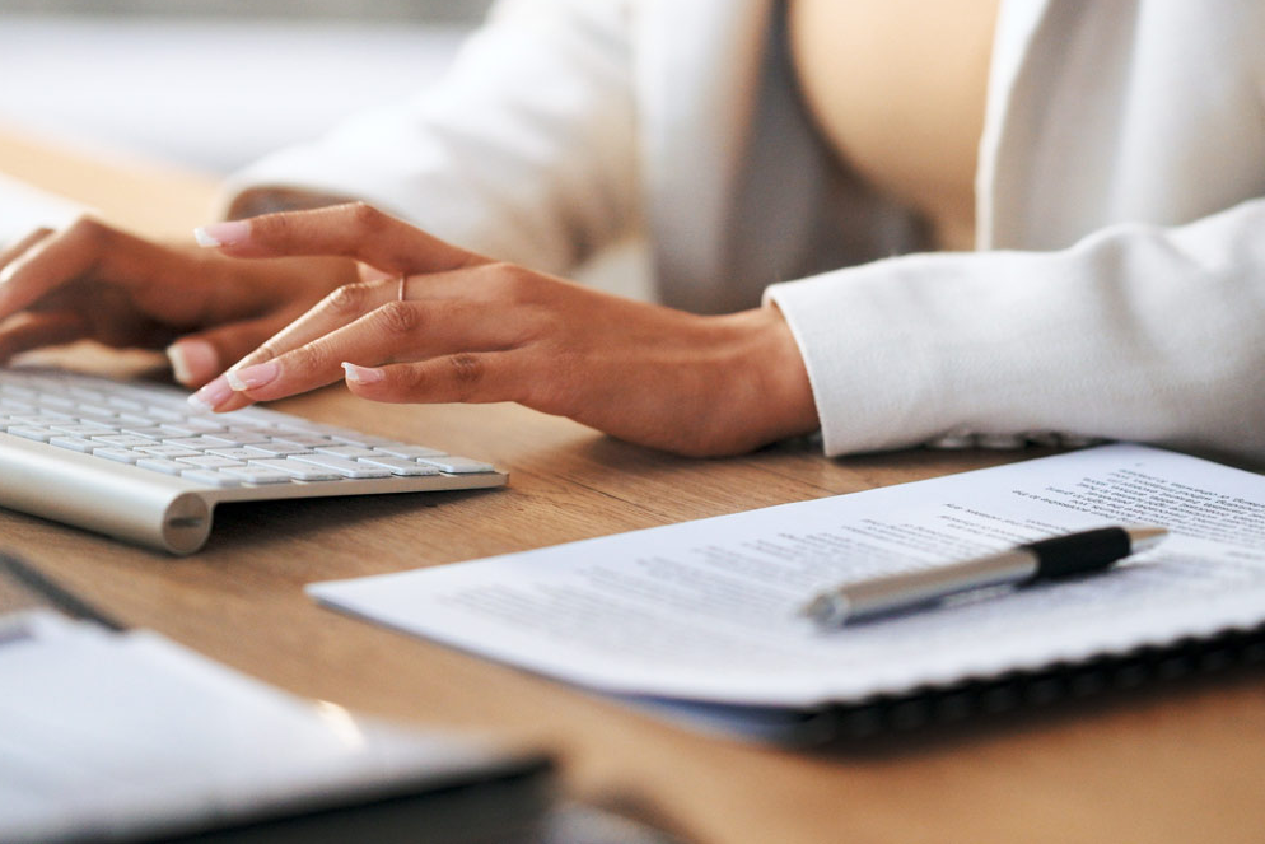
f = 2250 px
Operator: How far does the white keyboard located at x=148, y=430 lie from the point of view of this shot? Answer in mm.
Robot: It's roughly 695 mm from the lens.
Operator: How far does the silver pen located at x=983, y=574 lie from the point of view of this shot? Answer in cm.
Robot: Approximately 56.7 cm.
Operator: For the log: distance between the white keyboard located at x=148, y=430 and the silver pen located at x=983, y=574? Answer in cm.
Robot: I get 26.5 cm.
